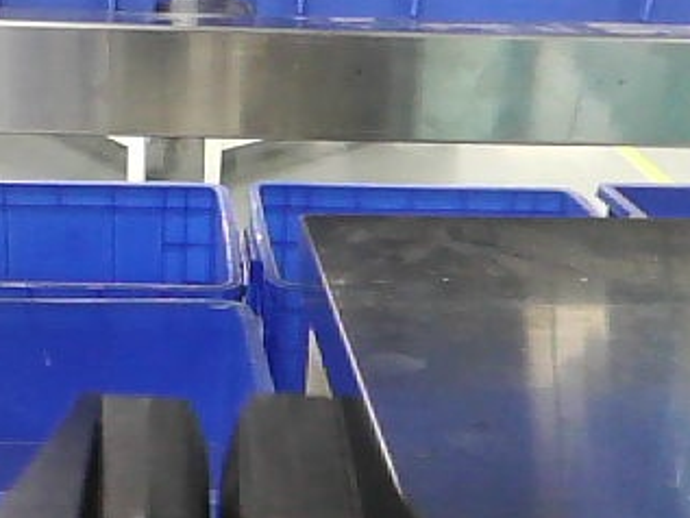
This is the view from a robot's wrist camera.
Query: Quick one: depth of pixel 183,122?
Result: 22.1 inches
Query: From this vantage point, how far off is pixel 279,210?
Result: 55.3 inches
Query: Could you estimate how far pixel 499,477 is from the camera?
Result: 15.3 inches
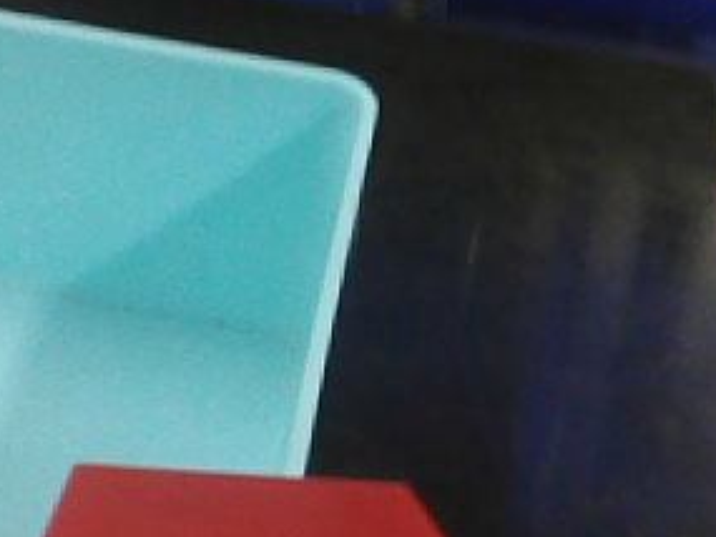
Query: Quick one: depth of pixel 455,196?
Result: 19.2 inches
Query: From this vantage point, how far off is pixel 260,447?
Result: 14.8 inches
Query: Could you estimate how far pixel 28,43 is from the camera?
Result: 13.8 inches
